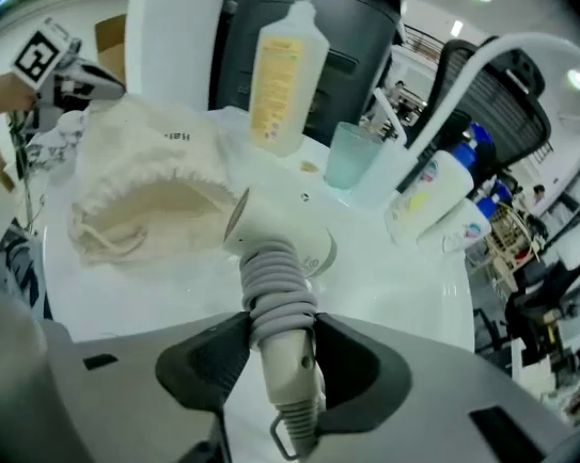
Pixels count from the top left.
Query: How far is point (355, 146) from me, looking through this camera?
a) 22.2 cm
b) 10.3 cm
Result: a
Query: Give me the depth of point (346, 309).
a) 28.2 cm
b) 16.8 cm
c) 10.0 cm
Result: a
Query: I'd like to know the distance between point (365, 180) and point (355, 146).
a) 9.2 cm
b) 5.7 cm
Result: b
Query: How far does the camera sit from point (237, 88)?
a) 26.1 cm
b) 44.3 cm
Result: b
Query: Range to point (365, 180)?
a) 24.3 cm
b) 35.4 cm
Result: a
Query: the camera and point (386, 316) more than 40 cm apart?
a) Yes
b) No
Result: b
